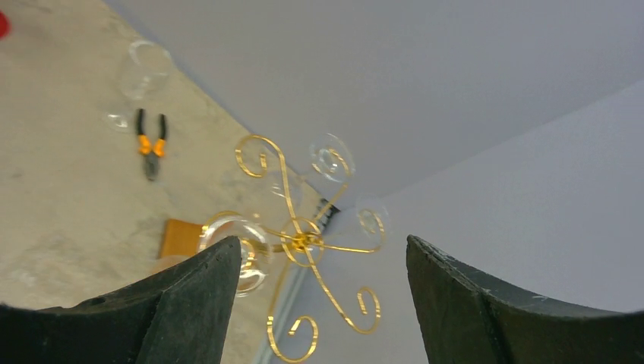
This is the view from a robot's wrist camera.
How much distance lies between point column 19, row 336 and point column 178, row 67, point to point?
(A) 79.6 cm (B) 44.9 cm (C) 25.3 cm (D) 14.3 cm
A
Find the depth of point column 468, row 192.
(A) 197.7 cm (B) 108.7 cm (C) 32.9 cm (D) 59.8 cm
D
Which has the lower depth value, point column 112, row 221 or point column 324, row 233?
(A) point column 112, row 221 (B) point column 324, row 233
A
